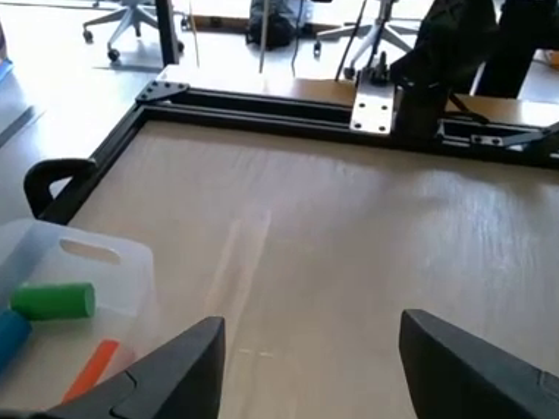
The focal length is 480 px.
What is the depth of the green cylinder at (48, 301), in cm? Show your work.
True size: about 6.6 cm
Edges: (10, 304), (94, 299)
Size in pixels = sqrt((94 - 10)^2 + (304 - 299)^2) = 84 px
Depth = focal length * true size / size in pixels = 480 * 6.6 / 84 = 37.7 cm
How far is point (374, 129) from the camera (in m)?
0.596
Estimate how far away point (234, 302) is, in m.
0.428
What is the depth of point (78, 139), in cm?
223.0
